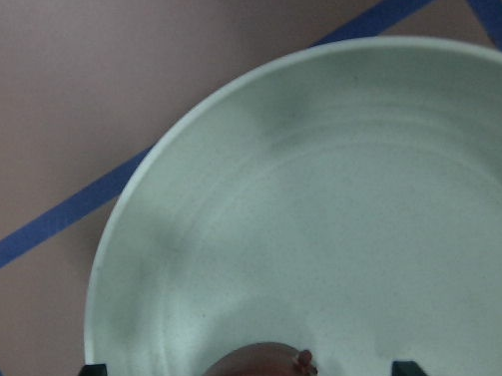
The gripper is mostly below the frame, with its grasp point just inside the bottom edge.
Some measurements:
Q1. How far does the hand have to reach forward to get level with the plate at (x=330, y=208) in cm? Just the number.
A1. 1.6

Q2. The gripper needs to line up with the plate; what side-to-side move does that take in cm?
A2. right 3.2

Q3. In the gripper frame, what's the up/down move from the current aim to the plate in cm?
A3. up 5.6

